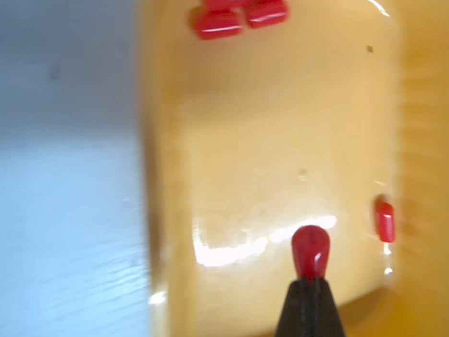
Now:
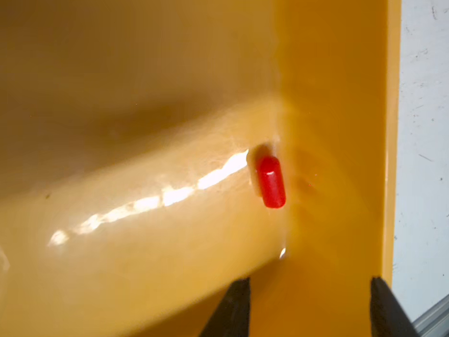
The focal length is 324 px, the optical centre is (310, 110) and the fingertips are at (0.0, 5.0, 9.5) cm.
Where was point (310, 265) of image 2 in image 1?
[411, 294]
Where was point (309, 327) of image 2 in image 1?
out of view
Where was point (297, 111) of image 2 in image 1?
[407, 173]
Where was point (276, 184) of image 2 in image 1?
[390, 224]
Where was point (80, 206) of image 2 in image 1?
[274, 221]
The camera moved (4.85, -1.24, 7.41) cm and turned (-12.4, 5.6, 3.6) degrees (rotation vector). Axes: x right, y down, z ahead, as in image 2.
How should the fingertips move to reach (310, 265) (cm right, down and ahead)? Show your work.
Same point in image 1: (411, 294)
Lens distortion: small
With the camera's turn undone = (411, 294) rotated by (12.4, -5.6, -3.6) degrees = (378, 202)
Disparity in x = 378 - 310 = 68 px
Pixels from centre = 378 - 310 = 68 px
Depth = (focal length * move right - pixels from centre * move ahead) / disparity = (324 * 4.85 - 68 * 7.41) / 68 = (1571.4 - 503.88) / 68 = 1067.52 / 68 = 15.7 cm
Right of the camera ≈ 0.0 cm
Down from the camera ≈ 7.1 cm
From the fingertips = (right, down, depth) - fingertips = (0.0, 7.1, 15.7) - (0.0, 5.0, 9.5) = (0.0, 2.1, 6.2) cm
Is that point where the fingertips would close? no
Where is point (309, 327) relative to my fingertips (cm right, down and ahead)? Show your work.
Same point in image 1: out of view, so can't triangulate
Depth ≈ 15.0 cm
Right of the camera ≈ 0.0 cm
Down from the camera ≈ 9.4 cm
From the fingertips = (right, down, depth) - fingertips = (0.0, 9.4, 15.0) - (0.0, 5.0, 9.5) = (0.0, 4.4, 5.5) cm
Is that point where the fingertips would close? no
